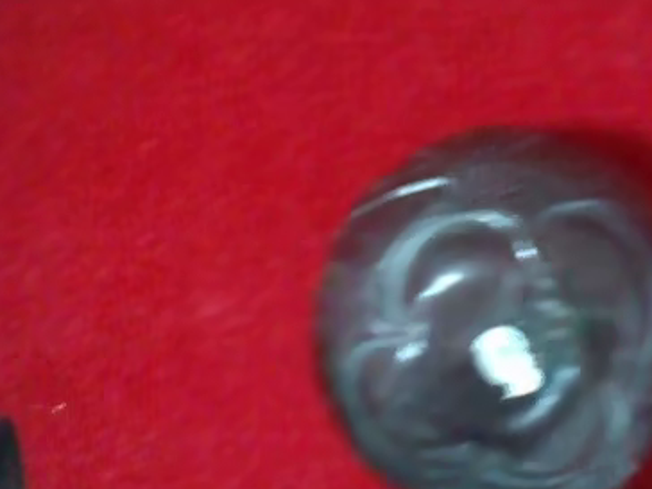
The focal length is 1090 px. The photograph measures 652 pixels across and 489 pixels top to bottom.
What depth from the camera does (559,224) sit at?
15.2 centimetres

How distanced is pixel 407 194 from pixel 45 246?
84 millimetres

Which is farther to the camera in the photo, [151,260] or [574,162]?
[151,260]

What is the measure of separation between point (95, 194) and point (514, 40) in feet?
0.27

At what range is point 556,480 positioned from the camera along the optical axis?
0.512 ft

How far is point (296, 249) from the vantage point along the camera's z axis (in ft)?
0.68

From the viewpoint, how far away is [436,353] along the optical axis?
0.508 feet

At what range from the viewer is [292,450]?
215 mm

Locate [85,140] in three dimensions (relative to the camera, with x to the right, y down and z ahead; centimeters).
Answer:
(-4.5, -2.0, 20.9)

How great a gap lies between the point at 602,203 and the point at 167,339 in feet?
0.31

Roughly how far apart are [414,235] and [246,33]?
0.06 meters

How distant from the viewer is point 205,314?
21.2 cm

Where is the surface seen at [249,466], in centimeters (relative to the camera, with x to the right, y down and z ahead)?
(-1.5, 4.3, 21.7)

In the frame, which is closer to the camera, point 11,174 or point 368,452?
point 368,452

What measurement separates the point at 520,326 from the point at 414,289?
16 mm

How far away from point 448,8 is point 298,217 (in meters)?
0.05

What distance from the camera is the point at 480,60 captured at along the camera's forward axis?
0.20m

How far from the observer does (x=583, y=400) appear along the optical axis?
0.15 meters

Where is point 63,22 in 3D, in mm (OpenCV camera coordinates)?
(-48, -41, 206)

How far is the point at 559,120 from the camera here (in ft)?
0.65

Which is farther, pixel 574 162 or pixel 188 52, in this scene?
pixel 188 52
